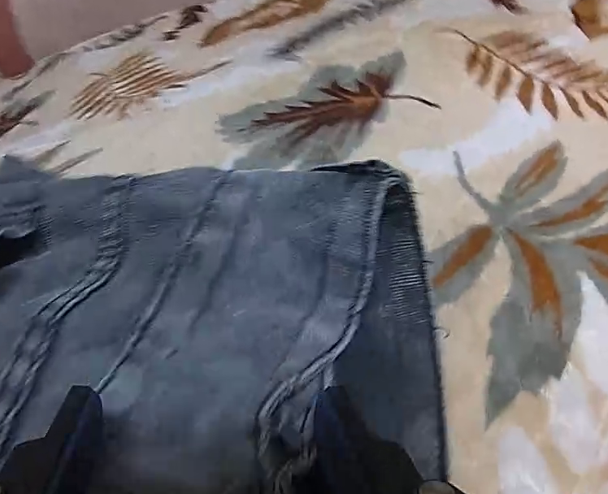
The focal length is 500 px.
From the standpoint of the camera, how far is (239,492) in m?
0.12

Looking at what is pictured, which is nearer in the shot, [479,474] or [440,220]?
[479,474]

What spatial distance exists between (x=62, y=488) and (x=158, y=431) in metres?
0.06

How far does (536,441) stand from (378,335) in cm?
6.9

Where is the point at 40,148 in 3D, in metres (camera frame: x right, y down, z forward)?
(-0.235, -0.093, 0.401)

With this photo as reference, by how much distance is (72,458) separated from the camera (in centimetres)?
8.2

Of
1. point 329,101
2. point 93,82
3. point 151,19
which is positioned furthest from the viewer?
point 151,19

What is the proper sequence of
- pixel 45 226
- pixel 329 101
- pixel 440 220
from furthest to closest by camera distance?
1. pixel 329 101
2. pixel 440 220
3. pixel 45 226

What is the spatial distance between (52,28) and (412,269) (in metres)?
0.70

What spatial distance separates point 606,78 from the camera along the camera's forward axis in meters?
0.31

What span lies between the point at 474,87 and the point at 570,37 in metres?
0.14

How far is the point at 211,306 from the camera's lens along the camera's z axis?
164mm

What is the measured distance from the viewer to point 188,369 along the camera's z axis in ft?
0.50

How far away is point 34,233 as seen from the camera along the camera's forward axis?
0.20 metres

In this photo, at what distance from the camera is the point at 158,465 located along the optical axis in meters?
0.12

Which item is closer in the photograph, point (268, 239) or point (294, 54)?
point (268, 239)

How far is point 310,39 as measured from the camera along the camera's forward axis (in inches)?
17.45

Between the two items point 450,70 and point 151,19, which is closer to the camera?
point 450,70

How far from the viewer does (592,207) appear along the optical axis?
0.727 feet

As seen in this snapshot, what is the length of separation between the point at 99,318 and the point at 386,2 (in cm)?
47.1

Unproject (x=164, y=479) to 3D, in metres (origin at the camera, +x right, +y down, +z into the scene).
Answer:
(-0.036, 0.064, 0.122)

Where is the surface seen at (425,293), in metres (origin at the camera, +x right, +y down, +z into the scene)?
(0.045, 0.017, 0.182)

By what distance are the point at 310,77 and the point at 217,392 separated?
29.4cm
